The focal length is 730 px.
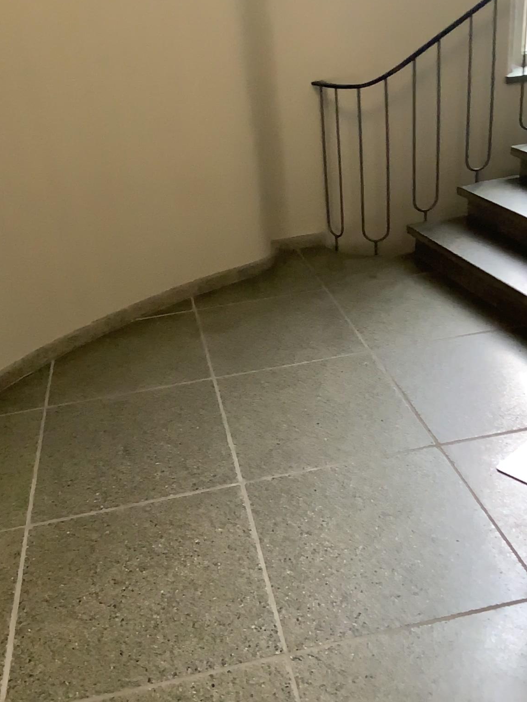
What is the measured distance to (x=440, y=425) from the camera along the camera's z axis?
2569 millimetres

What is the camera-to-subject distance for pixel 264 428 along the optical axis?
266 cm

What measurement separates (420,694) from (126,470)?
1246 millimetres

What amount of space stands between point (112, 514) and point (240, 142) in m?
2.14

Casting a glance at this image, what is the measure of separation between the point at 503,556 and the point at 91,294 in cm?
222

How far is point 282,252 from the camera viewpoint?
4249mm

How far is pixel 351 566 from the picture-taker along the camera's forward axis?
2009 mm

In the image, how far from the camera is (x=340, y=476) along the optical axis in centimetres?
237

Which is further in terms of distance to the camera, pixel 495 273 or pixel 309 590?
pixel 495 273

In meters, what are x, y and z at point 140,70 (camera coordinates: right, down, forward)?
(-0.55, -1.26, 3.28)

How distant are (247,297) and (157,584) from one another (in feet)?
6.45

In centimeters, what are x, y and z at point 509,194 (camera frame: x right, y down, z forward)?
(129, -82, 382)

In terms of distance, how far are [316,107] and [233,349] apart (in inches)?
62.5

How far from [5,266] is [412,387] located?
172 centimetres

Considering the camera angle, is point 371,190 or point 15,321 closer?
point 15,321

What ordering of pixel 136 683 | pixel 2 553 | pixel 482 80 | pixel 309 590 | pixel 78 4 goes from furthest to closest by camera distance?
1. pixel 482 80
2. pixel 78 4
3. pixel 2 553
4. pixel 309 590
5. pixel 136 683

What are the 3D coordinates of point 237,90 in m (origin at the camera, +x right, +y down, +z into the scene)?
(-0.13, -1.29, 3.61)

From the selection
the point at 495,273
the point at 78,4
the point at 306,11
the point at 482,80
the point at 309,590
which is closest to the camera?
the point at 309,590

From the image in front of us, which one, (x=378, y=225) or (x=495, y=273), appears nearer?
(x=495, y=273)

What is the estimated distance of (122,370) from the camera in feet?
10.4

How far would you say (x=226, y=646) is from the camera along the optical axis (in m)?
1.81

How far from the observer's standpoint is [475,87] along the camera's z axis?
13.7 ft

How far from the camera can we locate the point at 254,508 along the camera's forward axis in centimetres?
227
